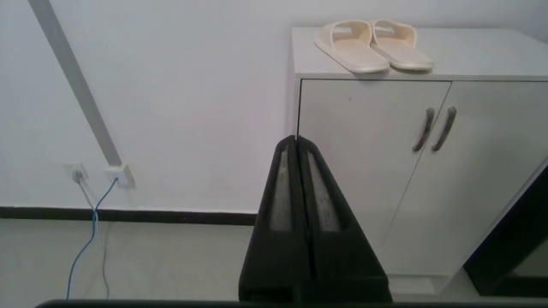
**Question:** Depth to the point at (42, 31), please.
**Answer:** 552 millimeters.

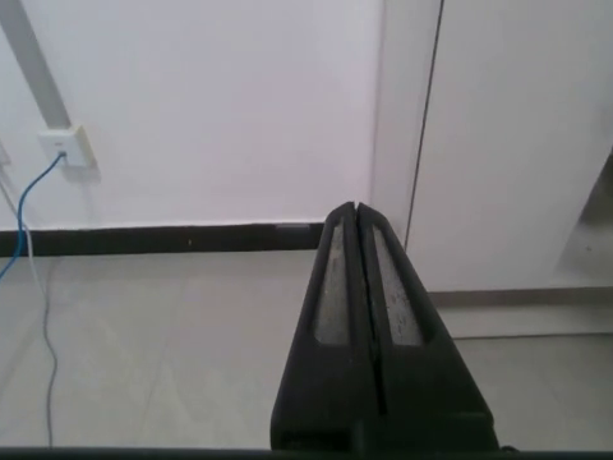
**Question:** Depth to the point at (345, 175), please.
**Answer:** 681 millimeters.

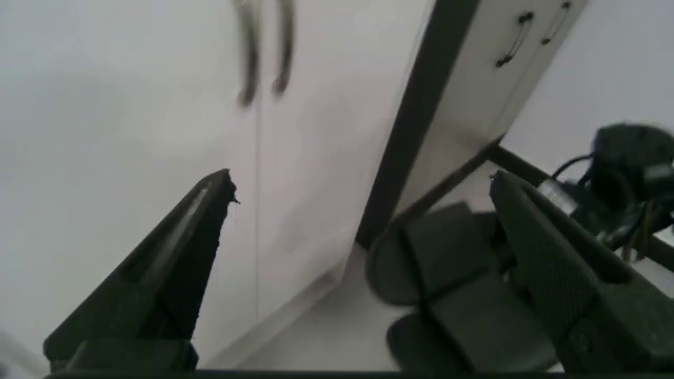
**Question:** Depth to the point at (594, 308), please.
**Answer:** 75 millimeters.

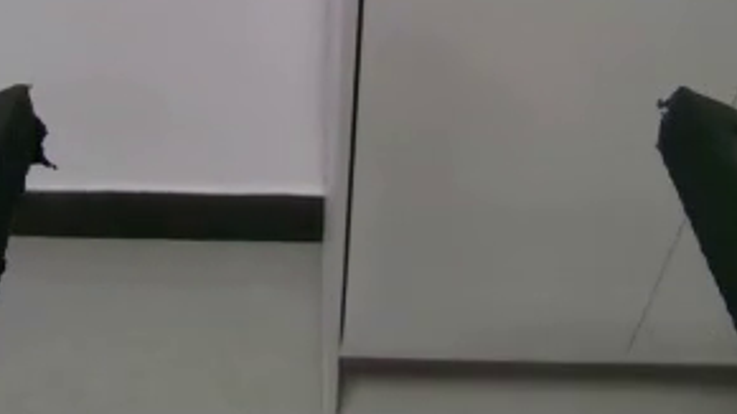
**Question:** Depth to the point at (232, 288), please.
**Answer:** 761 millimeters.

